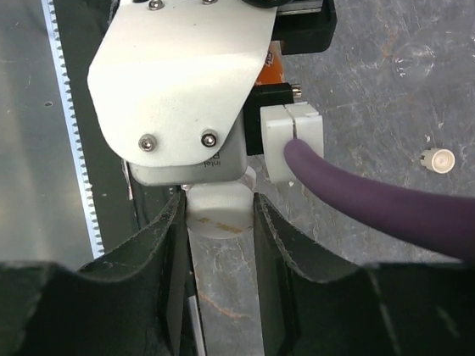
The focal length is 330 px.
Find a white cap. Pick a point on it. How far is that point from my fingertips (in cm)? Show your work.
Where the fingertips would meet: at (221, 199), depth ≈ 14.9 cm
White cap: at (439, 160), depth ≈ 44.1 cm
Forward = object depth − fingertip depth = 44.1 − 14.9 = 29.2 cm
Right of the fingertips ≈ 28.9 cm
Down from the fingertips ≈ -1.1 cm
Distance = √(forward² + right² + down²) = √(29.2² + 28.9² + (-1.1)²) = 41.1 cm
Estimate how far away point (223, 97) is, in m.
0.10
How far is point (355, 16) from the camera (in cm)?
43.4
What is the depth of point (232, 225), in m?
0.14
